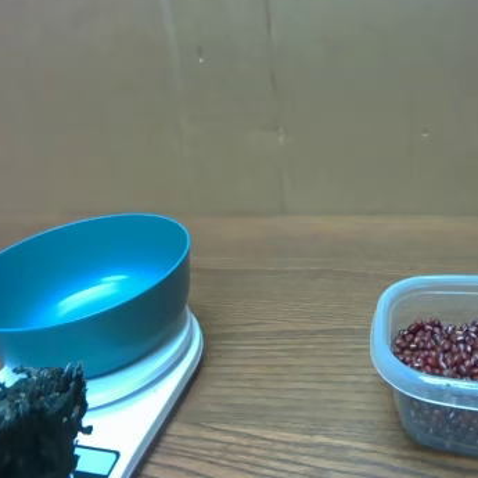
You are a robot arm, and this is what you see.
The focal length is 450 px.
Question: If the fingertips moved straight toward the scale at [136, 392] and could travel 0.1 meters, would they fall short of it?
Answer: yes

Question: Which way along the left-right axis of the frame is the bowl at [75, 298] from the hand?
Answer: left

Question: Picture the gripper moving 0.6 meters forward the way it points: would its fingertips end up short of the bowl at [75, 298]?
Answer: no

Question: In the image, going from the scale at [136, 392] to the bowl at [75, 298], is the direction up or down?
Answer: up

